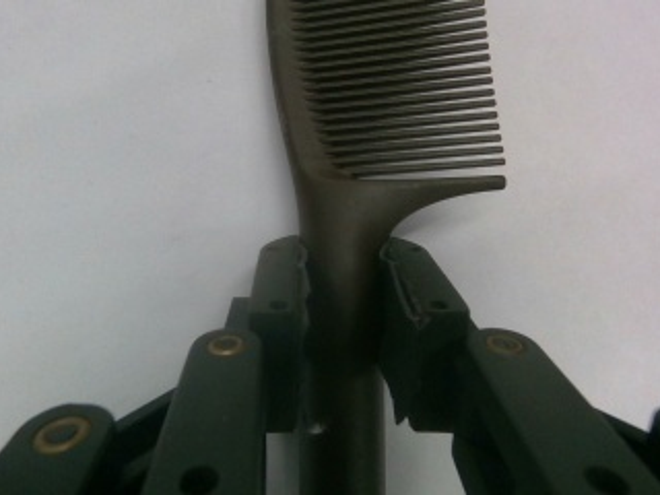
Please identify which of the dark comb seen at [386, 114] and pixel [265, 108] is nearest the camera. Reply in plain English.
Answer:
The dark comb seen at [386, 114] is the nearer one.
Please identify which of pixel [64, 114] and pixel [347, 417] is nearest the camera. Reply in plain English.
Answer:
Pixel [347, 417] is the nearer one.
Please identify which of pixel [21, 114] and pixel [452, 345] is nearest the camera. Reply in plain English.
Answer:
Pixel [452, 345] is the nearer one.
